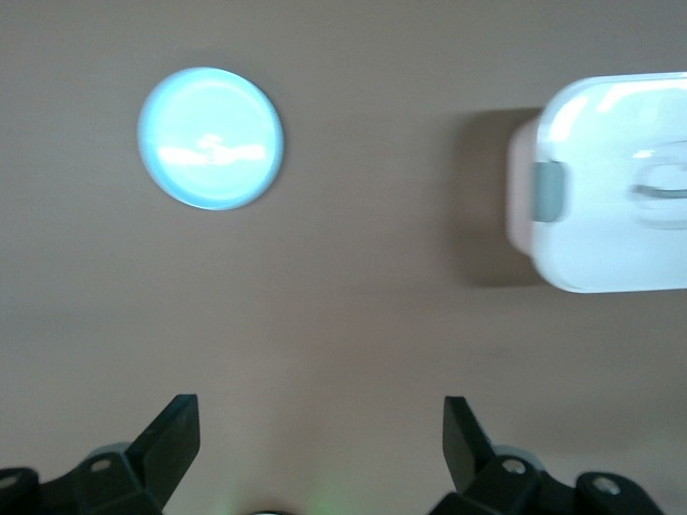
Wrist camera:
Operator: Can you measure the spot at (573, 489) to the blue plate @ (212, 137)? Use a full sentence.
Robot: Between the spot at (573, 489) and the blue plate @ (212, 137), the distance is 57.4 cm.
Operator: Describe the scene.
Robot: A plain, greyish-beige surface holds a round, pale blue object at the upper left and a container with a whitish lid at the right, partly out of frame. Two black gripper fingers reach in from the bottom corners. A small part of something dark shows at the bottom edge between them.
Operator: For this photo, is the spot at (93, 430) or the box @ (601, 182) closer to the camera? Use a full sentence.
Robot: When the spot at (93, 430) and the box @ (601, 182) are compared by distance to the camera, the closer is the box @ (601, 182).
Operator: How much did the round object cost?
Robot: I can't tell its price from the photo.
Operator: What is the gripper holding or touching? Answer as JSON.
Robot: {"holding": null, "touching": null}
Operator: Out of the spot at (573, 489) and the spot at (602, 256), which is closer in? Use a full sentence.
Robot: Out of the spot at (573, 489) and the spot at (602, 256), closest to the camera is the spot at (573, 489).
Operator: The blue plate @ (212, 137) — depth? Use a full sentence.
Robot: From the lens, the blue plate @ (212, 137) is about 57.0 cm away.
